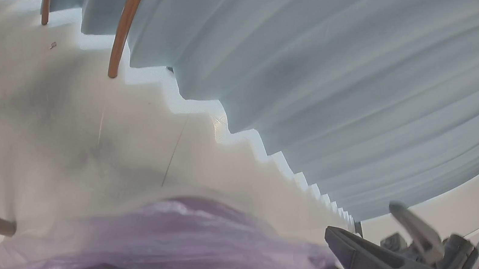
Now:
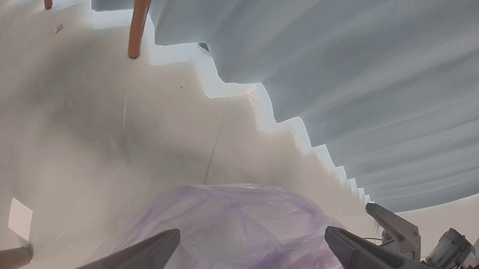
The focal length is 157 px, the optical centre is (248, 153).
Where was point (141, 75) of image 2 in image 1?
[117, 92]
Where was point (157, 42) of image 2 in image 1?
[131, 65]
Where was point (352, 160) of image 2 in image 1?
[310, 166]
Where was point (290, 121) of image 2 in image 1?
[245, 133]
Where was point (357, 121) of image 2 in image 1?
[304, 129]
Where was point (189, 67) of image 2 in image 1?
[157, 87]
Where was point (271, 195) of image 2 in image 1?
[226, 195]
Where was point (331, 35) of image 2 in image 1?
[271, 58]
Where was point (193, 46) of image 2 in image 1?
[161, 69]
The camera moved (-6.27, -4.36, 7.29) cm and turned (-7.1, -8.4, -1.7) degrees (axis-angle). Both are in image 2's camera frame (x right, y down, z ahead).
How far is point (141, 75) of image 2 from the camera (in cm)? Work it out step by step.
Same point in image 1: (117, 92)
Lens distortion: too large to triangulate
Depth ≈ 29.0 cm
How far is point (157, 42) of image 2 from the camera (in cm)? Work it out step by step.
Same point in image 1: (131, 65)
Lens distortion: too large to triangulate
Depth ≈ 29.1 cm
